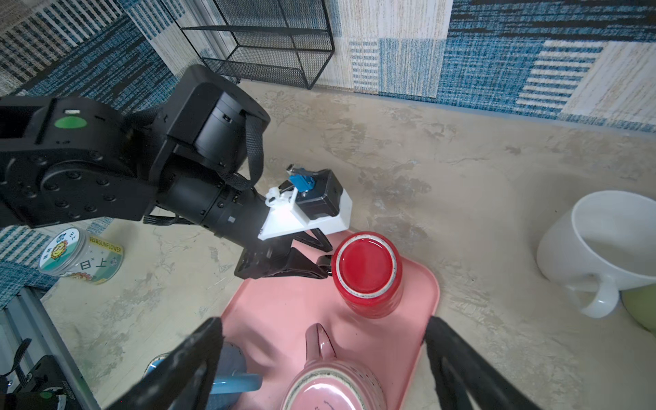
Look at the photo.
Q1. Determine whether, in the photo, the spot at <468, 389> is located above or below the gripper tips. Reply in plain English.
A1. The spot at <468, 389> appears below the gripper tips in the photo.

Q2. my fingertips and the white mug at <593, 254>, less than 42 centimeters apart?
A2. yes

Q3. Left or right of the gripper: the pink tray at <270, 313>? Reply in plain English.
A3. From the hand's current position, the pink tray at <270, 313> is to the left.

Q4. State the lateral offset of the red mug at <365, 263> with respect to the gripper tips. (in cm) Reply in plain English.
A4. The lateral shift required before the jaws line up with the red mug at <365, 263> is 5.1 centimeters to the right.

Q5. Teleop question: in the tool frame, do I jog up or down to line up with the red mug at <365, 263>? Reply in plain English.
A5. To aim directly at the red mug at <365, 263>, the end effector must shift, in its own frame, down.

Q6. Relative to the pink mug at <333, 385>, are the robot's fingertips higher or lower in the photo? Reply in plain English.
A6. The robot's fingertips are higher in the photo.

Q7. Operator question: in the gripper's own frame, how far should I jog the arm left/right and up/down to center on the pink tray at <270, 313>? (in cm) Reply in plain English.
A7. In the end effector's frame, pointing the fingers straight at the pink tray at <270, 313> calls for a shift of 8.0 centimeters to the left and 21.3 centimeters down.

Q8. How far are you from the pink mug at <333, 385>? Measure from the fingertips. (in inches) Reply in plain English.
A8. The pink mug at <333, 385> is located 5.5 inches from the end effector's fingertips.

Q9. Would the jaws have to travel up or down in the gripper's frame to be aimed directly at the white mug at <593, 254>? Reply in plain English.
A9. To aim directly at the white mug at <593, 254>, the end effector must shift, in its own frame, down.

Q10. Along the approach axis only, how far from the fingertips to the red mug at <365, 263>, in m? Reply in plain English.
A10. The forward offset of the red mug at <365, 263> from the gripper's fingertips along the gripper's axis is 0.147 meters.

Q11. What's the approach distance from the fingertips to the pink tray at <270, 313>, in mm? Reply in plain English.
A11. The pink tray at <270, 313> lies ahead of the gripper tips, along the gripper axis, by 182 millimeters.

